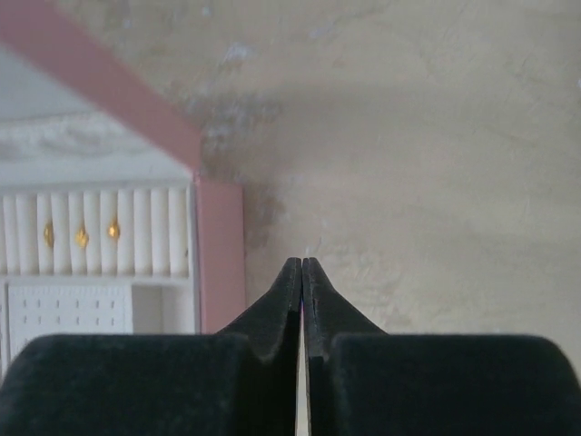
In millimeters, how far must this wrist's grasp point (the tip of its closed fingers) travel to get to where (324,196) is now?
168

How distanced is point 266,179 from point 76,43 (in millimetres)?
185

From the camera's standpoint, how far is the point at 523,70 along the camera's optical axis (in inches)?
10.95

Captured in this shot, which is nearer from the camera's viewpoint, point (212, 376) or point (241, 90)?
point (212, 376)

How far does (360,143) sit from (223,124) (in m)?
0.115

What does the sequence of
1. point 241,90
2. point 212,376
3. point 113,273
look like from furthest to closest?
point 241,90 > point 113,273 > point 212,376

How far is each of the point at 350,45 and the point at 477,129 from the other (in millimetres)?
116

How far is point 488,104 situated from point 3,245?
1.238ft

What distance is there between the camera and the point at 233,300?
30.0 centimetres

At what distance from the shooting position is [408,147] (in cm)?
29.7

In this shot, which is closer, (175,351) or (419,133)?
(175,351)

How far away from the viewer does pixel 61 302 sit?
283 millimetres

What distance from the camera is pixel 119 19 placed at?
1.173 feet

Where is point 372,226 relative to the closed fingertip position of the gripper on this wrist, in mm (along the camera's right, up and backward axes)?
(59, 11, -154)

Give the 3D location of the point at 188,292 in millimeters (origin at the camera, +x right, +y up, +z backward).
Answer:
(-75, -55, -293)

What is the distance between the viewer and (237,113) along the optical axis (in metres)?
0.330

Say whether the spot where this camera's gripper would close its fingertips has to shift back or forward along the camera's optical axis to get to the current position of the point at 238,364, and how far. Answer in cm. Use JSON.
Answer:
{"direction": "back", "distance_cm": 11.6}

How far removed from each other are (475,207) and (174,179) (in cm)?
21.3

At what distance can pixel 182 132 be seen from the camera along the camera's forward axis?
0.231m

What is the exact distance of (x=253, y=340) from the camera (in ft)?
0.243

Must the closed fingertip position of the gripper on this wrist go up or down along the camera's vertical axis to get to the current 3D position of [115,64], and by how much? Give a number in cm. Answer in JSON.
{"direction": "up", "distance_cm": 8.4}

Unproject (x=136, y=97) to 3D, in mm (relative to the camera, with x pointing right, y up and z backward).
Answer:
(-72, 57, -189)

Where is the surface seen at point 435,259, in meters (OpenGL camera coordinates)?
(0.109, -0.031, -0.292)

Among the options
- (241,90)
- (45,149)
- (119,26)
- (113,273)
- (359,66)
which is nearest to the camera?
(45,149)

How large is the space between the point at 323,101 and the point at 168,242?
160 mm

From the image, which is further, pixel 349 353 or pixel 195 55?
pixel 195 55

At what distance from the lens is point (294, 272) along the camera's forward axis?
0.123 metres
